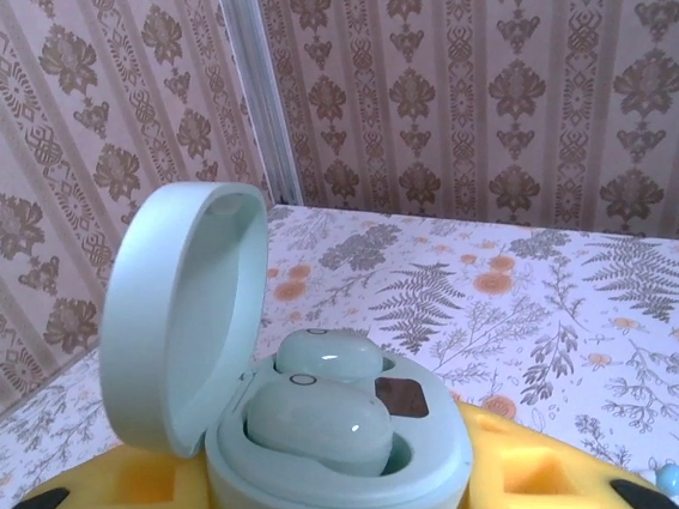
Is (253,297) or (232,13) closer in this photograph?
(253,297)

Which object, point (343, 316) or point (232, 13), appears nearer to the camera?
point (343, 316)

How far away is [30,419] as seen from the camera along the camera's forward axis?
455mm

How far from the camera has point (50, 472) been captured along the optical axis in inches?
15.56

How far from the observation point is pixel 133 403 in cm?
5.2

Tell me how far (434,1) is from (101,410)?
60.5 cm

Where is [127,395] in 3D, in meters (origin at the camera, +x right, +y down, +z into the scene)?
(-0.024, 0.016, 0.051)

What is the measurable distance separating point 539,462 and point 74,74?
613mm

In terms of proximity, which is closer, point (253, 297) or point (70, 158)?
point (253, 297)

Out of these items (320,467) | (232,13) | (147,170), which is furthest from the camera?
(232,13)

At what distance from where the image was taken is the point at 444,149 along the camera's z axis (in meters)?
0.682

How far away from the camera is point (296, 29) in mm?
698

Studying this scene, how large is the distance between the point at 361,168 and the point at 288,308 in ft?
1.051

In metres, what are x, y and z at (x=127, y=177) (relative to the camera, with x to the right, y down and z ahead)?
(-0.276, -0.100, 0.600)

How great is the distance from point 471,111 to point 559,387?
0.391m

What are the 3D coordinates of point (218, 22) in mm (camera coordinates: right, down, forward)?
(-182, -349, 699)

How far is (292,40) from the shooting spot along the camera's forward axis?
71.0 cm

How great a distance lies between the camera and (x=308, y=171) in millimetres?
833

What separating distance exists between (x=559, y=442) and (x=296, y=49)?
2.416 feet

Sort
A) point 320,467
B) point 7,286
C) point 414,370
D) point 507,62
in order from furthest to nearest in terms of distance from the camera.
point 507,62 > point 7,286 > point 414,370 > point 320,467

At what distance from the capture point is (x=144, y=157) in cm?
61.8

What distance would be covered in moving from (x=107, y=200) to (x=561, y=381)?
0.542m

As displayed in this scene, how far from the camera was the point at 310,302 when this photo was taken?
0.550 meters
